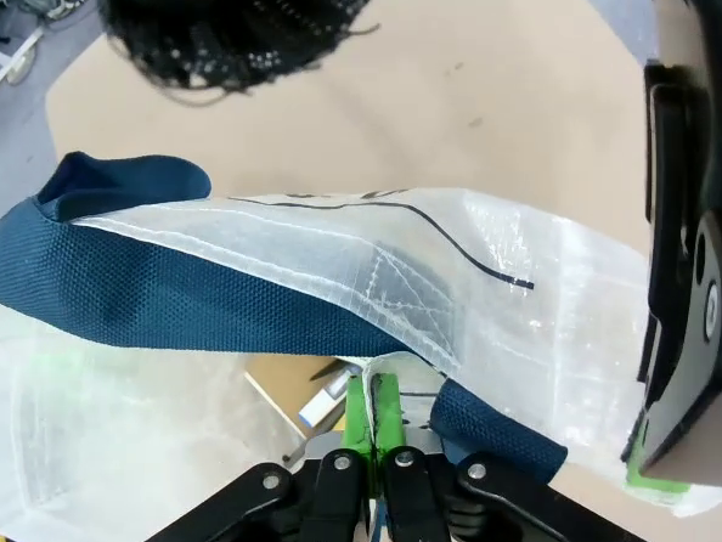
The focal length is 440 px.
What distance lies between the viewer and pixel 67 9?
4.933 feet

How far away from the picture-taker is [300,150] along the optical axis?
415mm

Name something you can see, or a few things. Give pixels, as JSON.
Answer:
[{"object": "blue strap", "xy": [154, 299]}, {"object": "flat brown piece like card", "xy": [288, 391]}]

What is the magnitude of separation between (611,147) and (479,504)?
1.265 feet

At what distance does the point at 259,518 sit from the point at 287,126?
0.395 meters

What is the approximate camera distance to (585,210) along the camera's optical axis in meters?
0.360

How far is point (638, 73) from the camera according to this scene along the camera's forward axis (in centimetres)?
35.8

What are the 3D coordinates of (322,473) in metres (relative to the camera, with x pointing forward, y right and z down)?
(0.091, -0.009, 0.045)

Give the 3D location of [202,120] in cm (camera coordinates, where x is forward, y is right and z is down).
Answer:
(43.7, -17.1, -16.2)

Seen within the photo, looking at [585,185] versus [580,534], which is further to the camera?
[585,185]

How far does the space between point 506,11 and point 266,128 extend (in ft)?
0.919

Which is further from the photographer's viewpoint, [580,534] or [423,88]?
[423,88]

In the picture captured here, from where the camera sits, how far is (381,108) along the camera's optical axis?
0.406 metres

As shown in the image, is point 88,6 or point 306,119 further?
point 88,6

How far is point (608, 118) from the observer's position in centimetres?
36.2

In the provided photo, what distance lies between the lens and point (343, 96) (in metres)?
0.414

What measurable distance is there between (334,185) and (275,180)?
60 millimetres

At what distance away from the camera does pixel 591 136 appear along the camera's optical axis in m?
0.365
